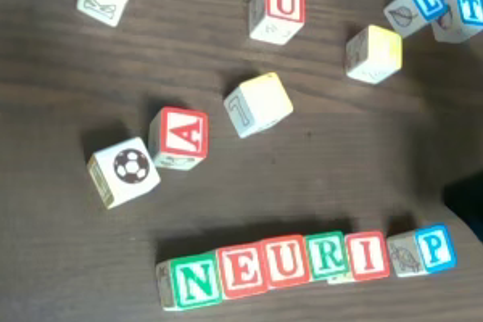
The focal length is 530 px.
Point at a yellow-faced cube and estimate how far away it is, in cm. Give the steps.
Pixel: (374, 45)
Edge pixels: (373, 26), (373, 82)
Size in the image = 82 - 26 = 56 px
Real size ≈ 4.3 cm
Distance = focal length * real size / size in the image = 530 * 4.3 / 56 = 40.7 cm
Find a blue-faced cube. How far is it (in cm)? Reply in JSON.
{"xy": [464, 21], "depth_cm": 42.4}
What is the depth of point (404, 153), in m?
0.412
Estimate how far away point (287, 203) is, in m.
0.367
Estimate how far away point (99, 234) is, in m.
0.320
